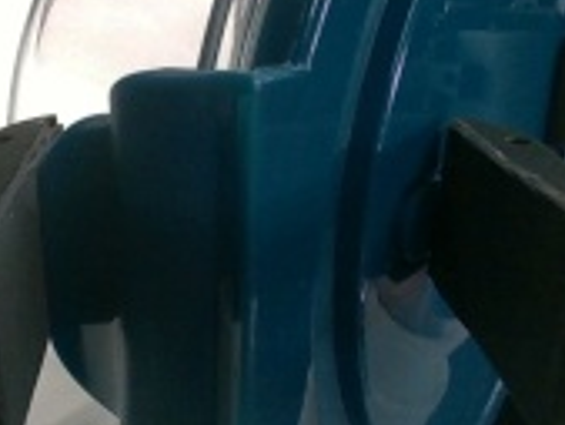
Q: distance between pixel x=429, y=125 and pixel x=45, y=189? I need it in millimeters.
=> 58
Quick one: depth of pixel x=205, y=232? I need it in millimeters.
=> 83
Give me the depth of pixel x=439, y=45. I need it in millimeters.
=> 111
What depth does the camera see pixel x=513, y=209 at? I need it in millimeters.
=> 96
depth from camera for pixel x=45, y=189
I need it in millimeters.
=> 95
Looking at this photo, what's the depth of pixel x=295, y=359? I need it in millimeters.
=> 94
Of pixel x=429, y=125 and pixel x=249, y=209, which is a longer way from the camera?
=> pixel x=429, y=125
